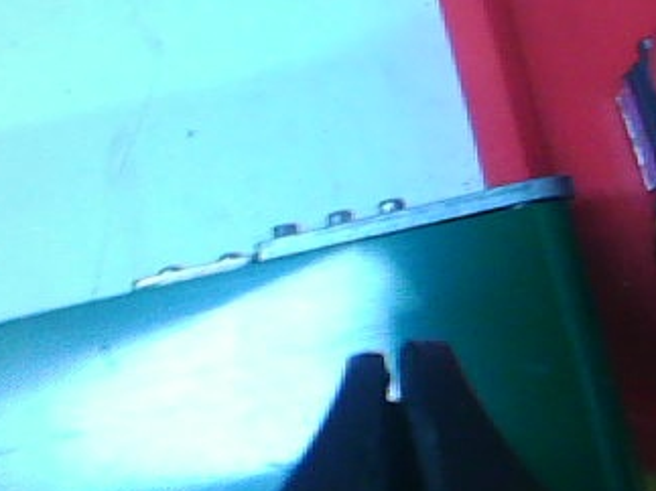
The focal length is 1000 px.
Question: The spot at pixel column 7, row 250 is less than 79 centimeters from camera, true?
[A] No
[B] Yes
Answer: B

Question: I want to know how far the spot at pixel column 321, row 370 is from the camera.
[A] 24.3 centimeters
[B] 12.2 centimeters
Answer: A

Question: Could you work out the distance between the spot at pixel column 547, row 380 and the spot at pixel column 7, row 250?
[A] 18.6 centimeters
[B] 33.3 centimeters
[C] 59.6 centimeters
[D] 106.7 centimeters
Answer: A

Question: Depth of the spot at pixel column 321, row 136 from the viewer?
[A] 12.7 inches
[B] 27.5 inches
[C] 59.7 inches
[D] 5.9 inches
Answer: A

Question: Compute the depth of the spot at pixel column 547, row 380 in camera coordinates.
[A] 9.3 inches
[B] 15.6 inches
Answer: A

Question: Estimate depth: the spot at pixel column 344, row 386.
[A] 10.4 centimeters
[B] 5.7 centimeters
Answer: A

